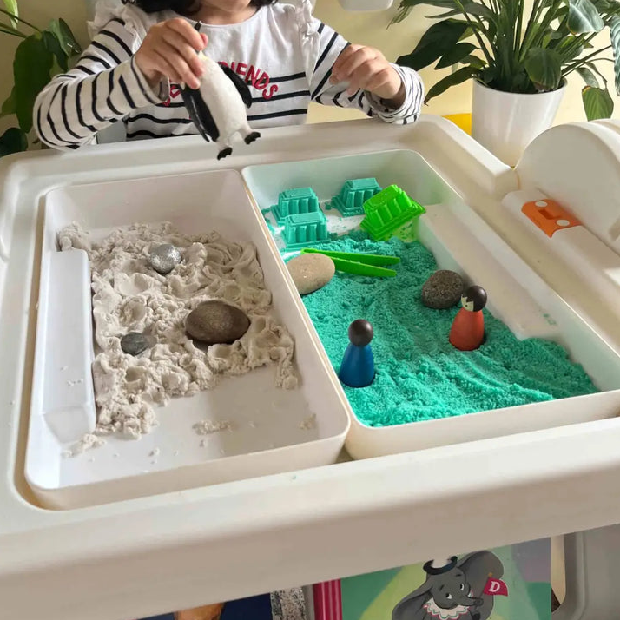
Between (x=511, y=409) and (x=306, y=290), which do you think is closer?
(x=511, y=409)

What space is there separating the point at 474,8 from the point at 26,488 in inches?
43.5

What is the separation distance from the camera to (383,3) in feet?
3.85

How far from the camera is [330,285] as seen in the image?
73 cm

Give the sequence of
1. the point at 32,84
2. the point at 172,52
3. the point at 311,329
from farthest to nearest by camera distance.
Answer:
the point at 32,84 > the point at 172,52 > the point at 311,329

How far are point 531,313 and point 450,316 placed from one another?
0.08m

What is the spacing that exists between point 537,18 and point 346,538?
43.9 inches

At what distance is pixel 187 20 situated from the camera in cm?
101

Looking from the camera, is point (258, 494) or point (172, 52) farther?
point (172, 52)

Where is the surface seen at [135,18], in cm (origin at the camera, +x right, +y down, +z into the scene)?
(-25, -41, 97)

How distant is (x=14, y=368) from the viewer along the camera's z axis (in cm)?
55

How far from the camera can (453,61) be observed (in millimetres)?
1279

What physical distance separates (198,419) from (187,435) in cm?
2

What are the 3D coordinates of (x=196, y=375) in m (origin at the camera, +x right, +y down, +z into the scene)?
(-0.10, 0.06, 0.61)

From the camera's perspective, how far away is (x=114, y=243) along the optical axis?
0.80m

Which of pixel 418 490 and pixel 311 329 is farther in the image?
pixel 311 329

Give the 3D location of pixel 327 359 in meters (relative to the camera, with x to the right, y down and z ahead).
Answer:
(0.01, 0.04, 0.56)

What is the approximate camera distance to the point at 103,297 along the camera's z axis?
0.70 metres

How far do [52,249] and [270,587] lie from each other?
1.63ft

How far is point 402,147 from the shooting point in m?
0.95

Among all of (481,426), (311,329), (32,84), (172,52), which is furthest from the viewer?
(32,84)

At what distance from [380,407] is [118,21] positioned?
0.73 meters

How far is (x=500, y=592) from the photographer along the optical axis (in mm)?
526
